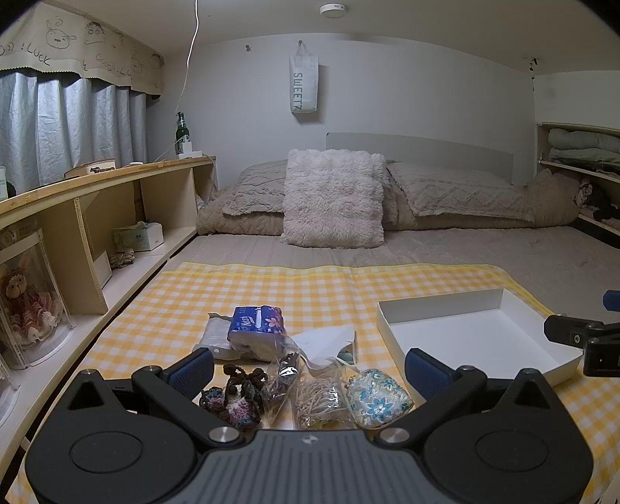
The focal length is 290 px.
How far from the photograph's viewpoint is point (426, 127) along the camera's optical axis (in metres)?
1.27

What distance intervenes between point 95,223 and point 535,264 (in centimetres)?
145.9

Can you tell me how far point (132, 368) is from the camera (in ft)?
1.28

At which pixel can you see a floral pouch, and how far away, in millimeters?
[378,397], 322 millimeters

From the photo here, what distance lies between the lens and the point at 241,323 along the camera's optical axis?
43.0 cm

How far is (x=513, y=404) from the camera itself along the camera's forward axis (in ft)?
0.21

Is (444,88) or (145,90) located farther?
(444,88)

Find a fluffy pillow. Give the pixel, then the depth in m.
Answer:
(333,198), 0.940 m

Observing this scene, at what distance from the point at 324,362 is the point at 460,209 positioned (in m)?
1.01

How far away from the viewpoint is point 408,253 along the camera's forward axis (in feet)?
2.91

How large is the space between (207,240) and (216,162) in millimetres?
544

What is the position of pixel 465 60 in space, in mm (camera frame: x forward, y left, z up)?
(1072, -870, 1243)

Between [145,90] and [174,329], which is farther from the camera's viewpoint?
[145,90]

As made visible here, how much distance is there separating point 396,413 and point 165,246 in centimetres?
87.4

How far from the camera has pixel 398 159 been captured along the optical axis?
1347 mm

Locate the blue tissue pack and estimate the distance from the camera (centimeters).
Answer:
(257, 326), 42.7 centimeters

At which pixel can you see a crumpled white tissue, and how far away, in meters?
[328,341], 0.474 meters

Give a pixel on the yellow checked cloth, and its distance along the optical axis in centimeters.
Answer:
(271, 287), 69.7 centimeters

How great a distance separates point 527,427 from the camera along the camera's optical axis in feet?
0.17

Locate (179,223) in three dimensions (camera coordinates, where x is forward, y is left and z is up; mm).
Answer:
(1092, 534, 246)

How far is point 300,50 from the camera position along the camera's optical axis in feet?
3.49
